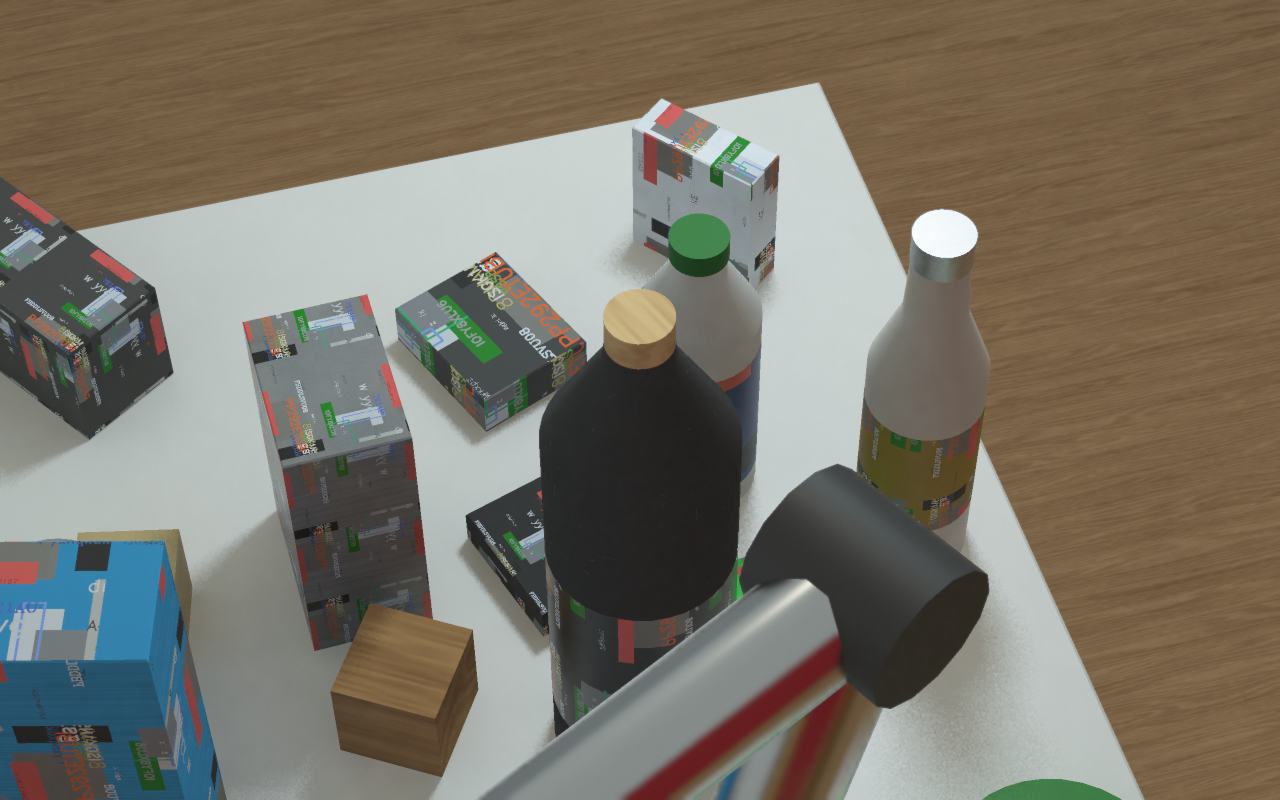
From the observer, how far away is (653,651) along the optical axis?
47.79 inches

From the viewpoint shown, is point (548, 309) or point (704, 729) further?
point (548, 309)

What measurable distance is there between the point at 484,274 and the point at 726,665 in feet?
2.142

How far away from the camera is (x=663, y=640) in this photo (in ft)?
3.965

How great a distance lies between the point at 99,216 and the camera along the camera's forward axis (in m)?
2.694

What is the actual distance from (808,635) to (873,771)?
1.525ft

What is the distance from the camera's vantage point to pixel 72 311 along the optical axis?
142.0 cm

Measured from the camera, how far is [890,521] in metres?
0.889

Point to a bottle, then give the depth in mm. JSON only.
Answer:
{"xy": [635, 505], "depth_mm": 1132}

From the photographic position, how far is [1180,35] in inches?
112.25

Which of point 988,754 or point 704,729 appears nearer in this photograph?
point 704,729

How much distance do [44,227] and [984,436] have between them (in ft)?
4.074

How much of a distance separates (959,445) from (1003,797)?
172 millimetres

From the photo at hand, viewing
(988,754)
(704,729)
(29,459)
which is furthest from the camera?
(29,459)

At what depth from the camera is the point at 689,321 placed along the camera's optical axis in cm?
131.8

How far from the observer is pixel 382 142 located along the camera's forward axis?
2.757 meters

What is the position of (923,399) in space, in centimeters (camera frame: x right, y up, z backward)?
(13.6, 0.0, -128.8)

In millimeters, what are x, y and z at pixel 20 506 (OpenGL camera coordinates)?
(-329, -57, -1430)
